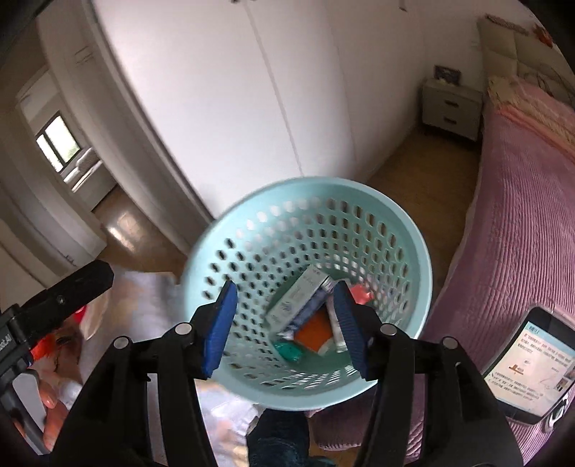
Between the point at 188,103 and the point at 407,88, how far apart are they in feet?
4.810

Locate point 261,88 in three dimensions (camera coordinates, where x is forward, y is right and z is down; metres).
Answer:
(0.513, -0.072, -0.399)

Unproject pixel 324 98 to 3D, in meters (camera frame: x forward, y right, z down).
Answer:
(0.698, 0.137, -0.494)

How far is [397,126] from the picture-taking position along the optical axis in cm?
121.6

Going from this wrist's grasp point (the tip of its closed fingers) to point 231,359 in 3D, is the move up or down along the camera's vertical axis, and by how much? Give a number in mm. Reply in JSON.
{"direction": "down", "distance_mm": 95}

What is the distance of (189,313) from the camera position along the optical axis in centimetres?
21.4

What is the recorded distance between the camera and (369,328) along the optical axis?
7.9 centimetres

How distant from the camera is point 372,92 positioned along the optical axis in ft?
2.879

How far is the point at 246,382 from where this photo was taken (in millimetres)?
158

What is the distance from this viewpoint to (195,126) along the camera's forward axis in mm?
439

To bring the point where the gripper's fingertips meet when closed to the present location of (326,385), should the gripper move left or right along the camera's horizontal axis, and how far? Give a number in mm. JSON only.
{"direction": "right", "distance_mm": 32}

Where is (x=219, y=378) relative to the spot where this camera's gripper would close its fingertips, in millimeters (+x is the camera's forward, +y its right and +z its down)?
(29, -61, 91)

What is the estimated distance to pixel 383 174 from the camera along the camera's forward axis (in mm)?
1255

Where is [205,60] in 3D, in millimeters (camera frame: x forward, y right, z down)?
(368, -189, -397)

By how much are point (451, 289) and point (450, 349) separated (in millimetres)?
422

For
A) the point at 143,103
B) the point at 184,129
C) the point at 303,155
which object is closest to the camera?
the point at 143,103

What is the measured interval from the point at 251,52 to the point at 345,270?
576 mm

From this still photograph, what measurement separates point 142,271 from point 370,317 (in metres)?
1.732

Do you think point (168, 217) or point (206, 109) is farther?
point (168, 217)

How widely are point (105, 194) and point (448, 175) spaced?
424.3 centimetres

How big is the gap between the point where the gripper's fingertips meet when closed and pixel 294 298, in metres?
0.221

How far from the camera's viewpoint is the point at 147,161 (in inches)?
33.96

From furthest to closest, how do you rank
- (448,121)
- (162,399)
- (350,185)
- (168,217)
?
(448,121), (168,217), (350,185), (162,399)

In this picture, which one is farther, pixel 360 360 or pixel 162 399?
pixel 360 360

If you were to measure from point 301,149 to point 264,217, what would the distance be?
506 mm

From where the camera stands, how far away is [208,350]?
0.070 metres

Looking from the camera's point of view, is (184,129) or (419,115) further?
(419,115)
